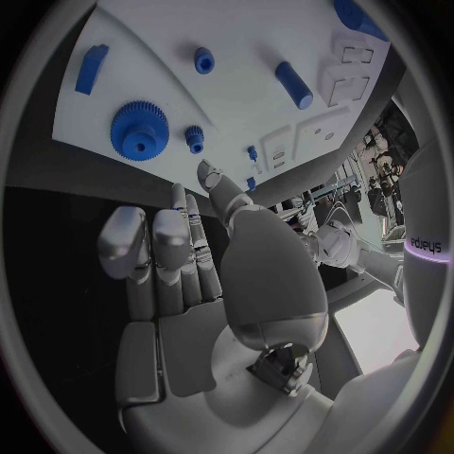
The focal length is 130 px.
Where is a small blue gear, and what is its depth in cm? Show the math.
Pixel: (194, 134)
Opposite edges: (194, 126), (194, 153)
Size in the image = 153 - 126 = 27 px
True size: about 2.6 cm
Depth = focal length * true size / size in the image = 130 * 2.6 / 27 = 12.5 cm
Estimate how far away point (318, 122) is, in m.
0.147
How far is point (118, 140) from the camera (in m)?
0.089
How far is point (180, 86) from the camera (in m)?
0.083
